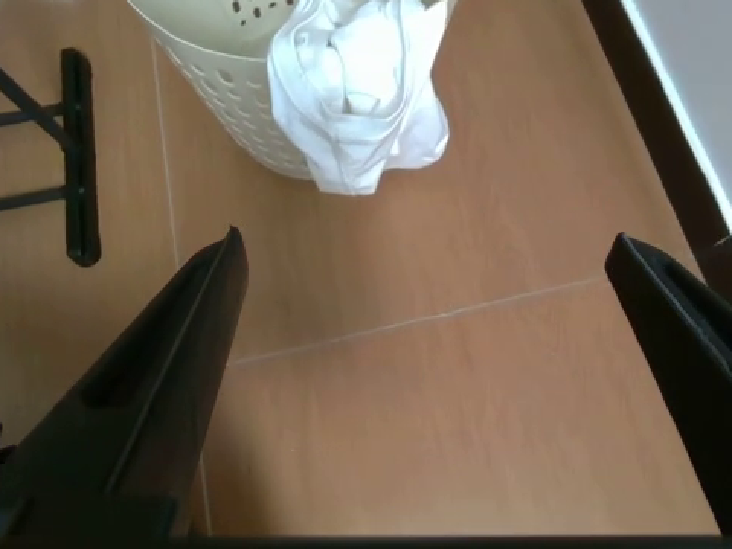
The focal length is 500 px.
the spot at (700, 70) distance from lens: 29.0 inches.
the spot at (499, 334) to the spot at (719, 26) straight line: 21.8 inches.
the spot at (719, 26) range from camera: 27.1 inches.
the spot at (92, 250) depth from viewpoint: 32.1 inches.
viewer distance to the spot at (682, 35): 29.8 inches.
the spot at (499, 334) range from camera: 30.5 inches.
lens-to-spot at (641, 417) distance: 28.4 inches.
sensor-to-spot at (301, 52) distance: 20.3 inches.
